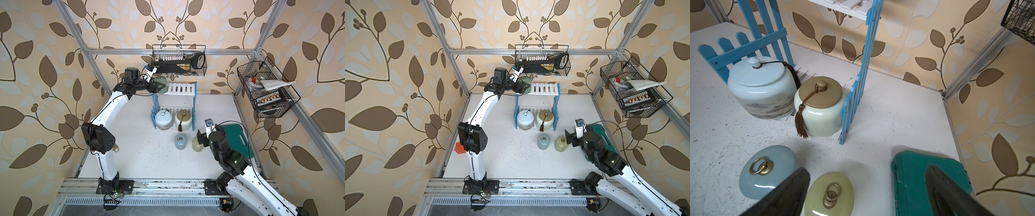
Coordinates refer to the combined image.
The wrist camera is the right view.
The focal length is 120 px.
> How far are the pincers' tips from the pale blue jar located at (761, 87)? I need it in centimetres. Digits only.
28.9
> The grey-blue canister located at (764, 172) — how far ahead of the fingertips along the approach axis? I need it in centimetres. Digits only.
6.7
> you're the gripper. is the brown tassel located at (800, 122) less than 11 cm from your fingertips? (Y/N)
N
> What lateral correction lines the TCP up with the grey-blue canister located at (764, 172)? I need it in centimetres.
left 16.6
